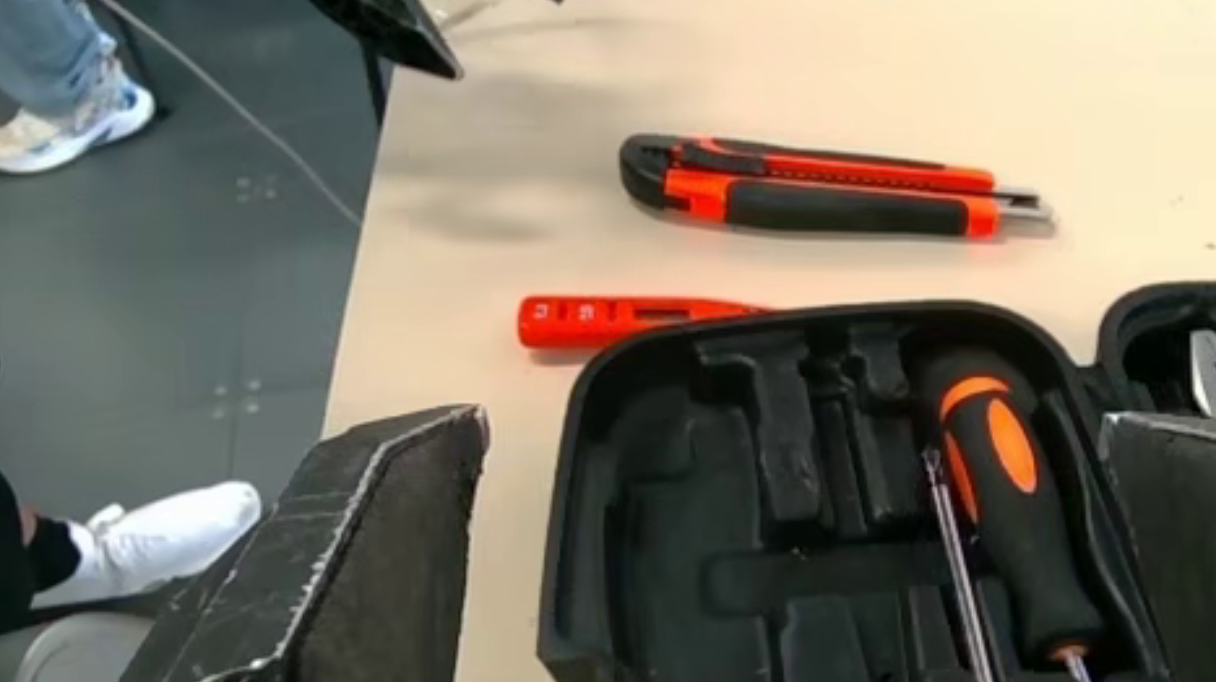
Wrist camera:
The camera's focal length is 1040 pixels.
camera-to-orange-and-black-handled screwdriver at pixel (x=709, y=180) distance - 36.9 cm
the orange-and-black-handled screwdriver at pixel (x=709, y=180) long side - 15.4 cm
